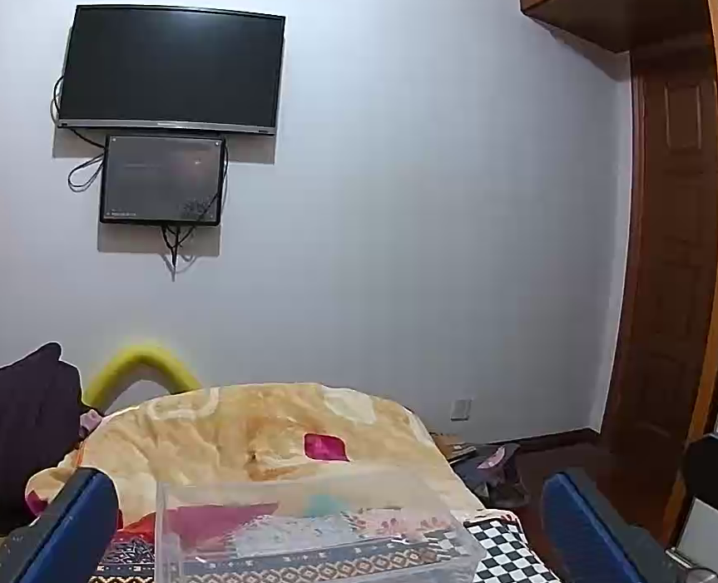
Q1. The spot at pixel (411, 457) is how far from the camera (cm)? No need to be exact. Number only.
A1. 99

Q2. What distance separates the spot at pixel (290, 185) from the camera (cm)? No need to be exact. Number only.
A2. 174

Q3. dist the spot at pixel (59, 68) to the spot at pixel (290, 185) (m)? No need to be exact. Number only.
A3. 0.93

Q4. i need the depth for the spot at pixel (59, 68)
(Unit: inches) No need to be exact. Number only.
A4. 55

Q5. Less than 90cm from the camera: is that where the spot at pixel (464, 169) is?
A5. No

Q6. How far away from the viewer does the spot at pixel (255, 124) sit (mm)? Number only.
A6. 1605

